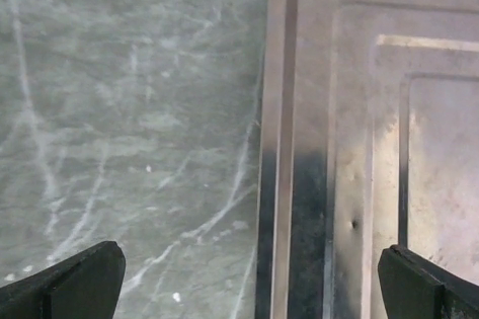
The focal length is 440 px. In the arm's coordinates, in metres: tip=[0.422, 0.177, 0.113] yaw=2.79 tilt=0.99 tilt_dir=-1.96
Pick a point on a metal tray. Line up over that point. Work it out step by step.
Metal tray: pixel (472, 141)
Where the gripper would land: (247, 254)
Gap right in the picture ≈ 0.137 m
Gap up in the picture ≈ 0.070 m
Picture right, in the arm's axes = (cos(yaw), sin(yaw)) = (cos(2.79), sin(2.79)) = (-0.939, 0.344)
Picture up, in the arm's axes = (-sin(yaw), cos(yaw)) = (-0.344, -0.939)
Move = gap right × picture right + gap up × picture up = 0.137 × (-0.939, 0.344) + 0.070 × (-0.344, -0.939) = (-0.153, -0.019) m
New position = tip + move = (0.422, 0.177) + (-0.153, -0.019) = (0.269, 0.158) m
Length of the move = √((-0.153)² + (-0.019)²) = 0.154 m
Lined up already (within 0.02 m)? 0.154 ≥ 0.02, so no
